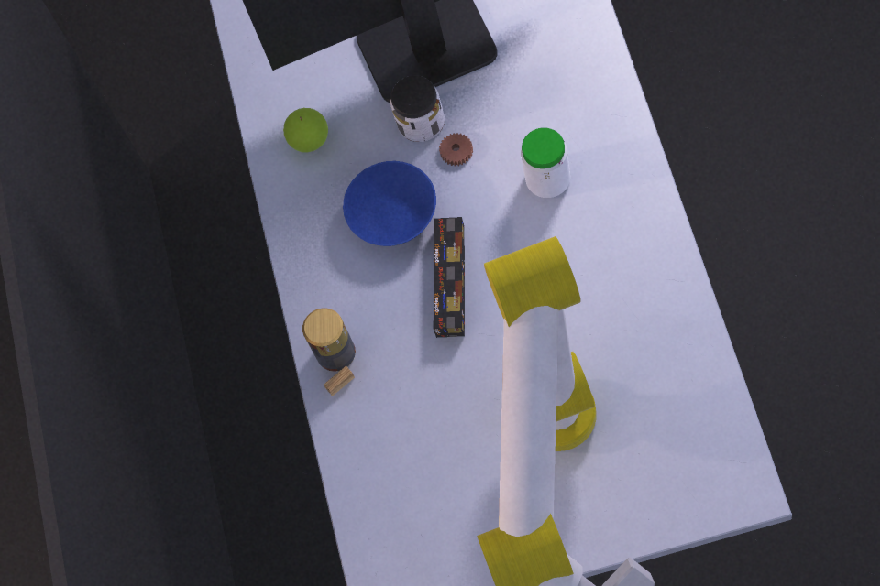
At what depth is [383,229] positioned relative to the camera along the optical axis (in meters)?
2.927

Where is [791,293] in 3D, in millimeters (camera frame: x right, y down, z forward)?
(764, 1, 3741)

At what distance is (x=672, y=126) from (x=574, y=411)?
146.1 cm

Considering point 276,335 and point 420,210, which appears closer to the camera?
point 420,210

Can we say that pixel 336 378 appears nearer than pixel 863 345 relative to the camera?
Yes

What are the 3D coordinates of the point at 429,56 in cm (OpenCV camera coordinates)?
(-1.9, -41.8, 303.4)

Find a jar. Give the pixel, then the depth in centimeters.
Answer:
[545,162], 280.5 centimeters

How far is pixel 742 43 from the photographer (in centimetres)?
399.7

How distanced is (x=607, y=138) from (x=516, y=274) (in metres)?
0.797

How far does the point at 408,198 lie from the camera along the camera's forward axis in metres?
2.943

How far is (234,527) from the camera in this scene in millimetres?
3697

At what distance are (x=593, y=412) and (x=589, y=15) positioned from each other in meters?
0.755

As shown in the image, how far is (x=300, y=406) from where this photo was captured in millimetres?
3787

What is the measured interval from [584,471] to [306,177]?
720mm

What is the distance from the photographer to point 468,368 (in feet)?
9.226

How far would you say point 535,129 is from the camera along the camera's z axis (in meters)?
2.831

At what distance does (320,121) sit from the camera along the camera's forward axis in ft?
9.716

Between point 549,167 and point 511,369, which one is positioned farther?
point 549,167
